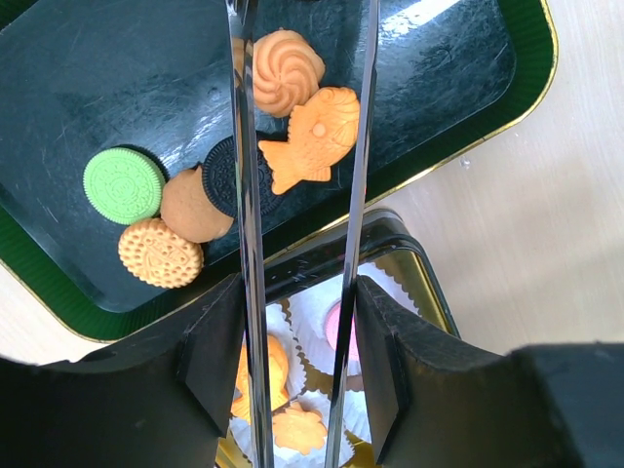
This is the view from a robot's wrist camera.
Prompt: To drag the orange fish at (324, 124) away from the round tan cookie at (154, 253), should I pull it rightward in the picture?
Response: yes

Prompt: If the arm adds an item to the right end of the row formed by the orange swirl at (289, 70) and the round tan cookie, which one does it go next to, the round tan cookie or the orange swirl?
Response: the orange swirl

